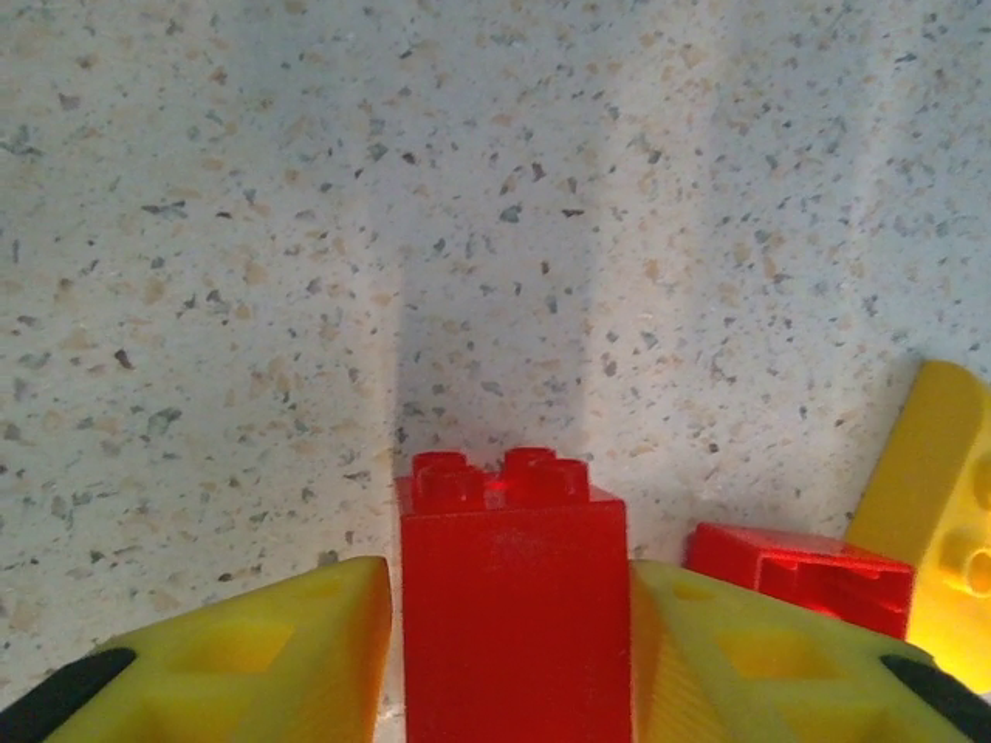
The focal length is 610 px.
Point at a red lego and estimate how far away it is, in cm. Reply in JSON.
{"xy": [514, 553], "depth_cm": 8.2}
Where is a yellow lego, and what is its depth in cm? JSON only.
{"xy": [923, 511], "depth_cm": 11.3}
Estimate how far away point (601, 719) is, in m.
0.08
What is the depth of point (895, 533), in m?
0.12
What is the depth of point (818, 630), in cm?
6.7
